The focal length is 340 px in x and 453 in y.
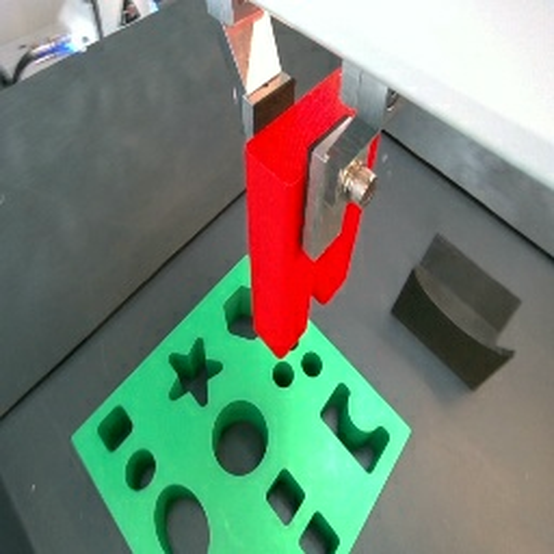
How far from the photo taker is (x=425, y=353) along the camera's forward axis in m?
0.425

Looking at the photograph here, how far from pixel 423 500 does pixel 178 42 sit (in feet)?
1.768

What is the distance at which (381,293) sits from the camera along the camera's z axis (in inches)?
18.16

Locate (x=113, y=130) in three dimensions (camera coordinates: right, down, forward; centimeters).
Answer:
(-20.5, -14.5, 43.9)

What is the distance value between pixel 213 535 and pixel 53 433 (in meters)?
0.202

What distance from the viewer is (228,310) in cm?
39.8

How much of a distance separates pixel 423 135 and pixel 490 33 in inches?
23.36

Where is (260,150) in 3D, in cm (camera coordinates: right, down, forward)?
(-0.4, -3.7, 13.0)

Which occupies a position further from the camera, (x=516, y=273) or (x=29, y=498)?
(x=516, y=273)

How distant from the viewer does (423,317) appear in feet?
1.344

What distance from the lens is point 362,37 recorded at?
75 mm

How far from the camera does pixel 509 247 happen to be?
51.0 cm

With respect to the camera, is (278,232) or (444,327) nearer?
(278,232)

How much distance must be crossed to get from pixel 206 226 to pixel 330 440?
286 mm

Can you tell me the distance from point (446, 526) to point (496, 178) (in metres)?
0.412

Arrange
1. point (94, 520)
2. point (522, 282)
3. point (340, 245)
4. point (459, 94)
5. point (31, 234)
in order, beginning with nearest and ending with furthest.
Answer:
1. point (459, 94)
2. point (340, 245)
3. point (94, 520)
4. point (31, 234)
5. point (522, 282)

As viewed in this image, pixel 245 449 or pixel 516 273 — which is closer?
pixel 245 449

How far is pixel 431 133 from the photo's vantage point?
0.587 m

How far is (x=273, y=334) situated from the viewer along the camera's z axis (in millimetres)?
187

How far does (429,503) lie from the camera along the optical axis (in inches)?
13.82

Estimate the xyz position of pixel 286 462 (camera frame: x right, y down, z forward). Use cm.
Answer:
(1.5, 12.7, 31.4)

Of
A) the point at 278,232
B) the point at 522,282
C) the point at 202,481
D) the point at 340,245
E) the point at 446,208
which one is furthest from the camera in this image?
the point at 446,208

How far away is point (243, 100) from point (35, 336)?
1.205 feet
